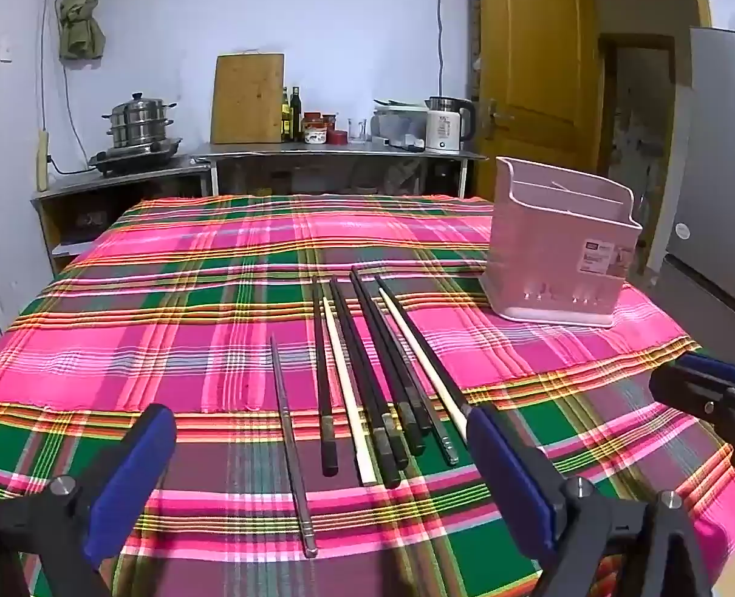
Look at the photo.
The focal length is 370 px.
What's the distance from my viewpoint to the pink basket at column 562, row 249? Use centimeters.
30.5

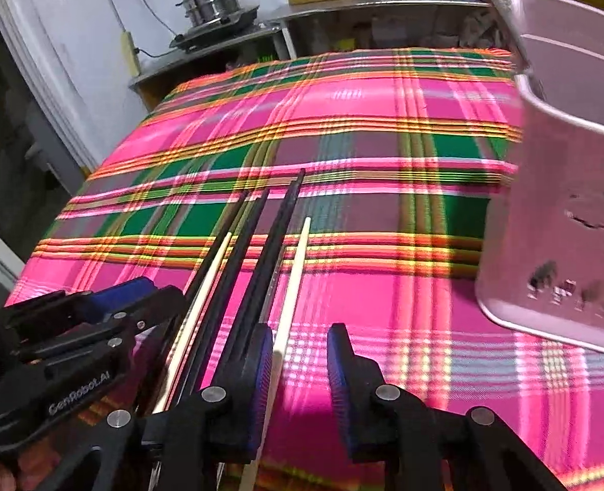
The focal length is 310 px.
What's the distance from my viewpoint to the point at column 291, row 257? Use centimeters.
19.2

